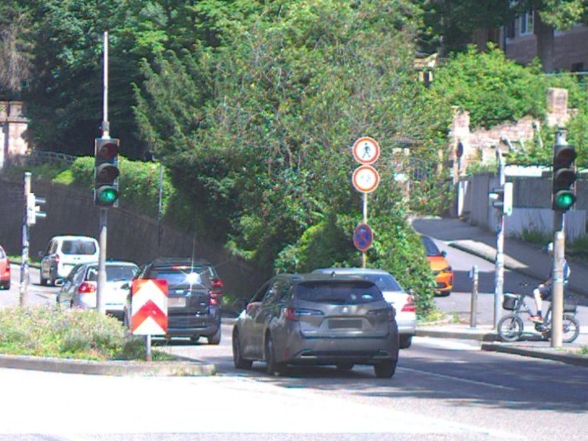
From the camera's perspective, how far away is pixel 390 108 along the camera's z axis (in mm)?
71100

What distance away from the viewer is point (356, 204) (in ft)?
208

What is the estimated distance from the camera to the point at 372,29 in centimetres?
7140

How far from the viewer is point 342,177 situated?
71.5 m

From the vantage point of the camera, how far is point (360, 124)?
63.4m

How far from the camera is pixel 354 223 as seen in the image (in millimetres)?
63719

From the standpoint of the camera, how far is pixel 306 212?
231ft

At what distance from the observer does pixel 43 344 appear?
1635 inches

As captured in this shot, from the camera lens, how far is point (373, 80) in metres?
63.9
